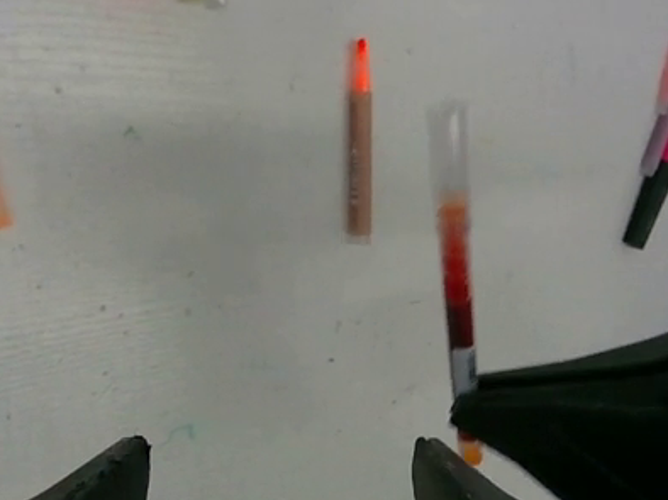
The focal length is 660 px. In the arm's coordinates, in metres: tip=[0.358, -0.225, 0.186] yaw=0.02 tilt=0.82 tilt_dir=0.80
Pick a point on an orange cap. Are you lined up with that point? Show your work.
Orange cap: pixel (361, 75)
Where the gripper would land, going straight down: (54, 288)
Error right in the image ≈ 0.162 m
Error up in the image ≈ 0.092 m
Image right, in the arm's axes = (cos(yaw), sin(yaw)) = (cos(0.02), sin(0.02)) = (1.000, 0.020)
Image up, in the arm's axes = (-sin(yaw), cos(yaw)) = (-0.020, 1.000)
Move = error right · image right + error up · image up = 0.162 · (1.000, 0.020) + 0.092 · (-0.020, 1.000) = (0.160, 0.095) m
Goal = tip + move = (0.358, -0.225) + (0.160, 0.095) = (0.518, -0.130) m
Length of the move = √(0.160² + 0.095²) = 0.186 m
Lined up (within 0.02 m)? 0.186 ≥ 0.02, so no
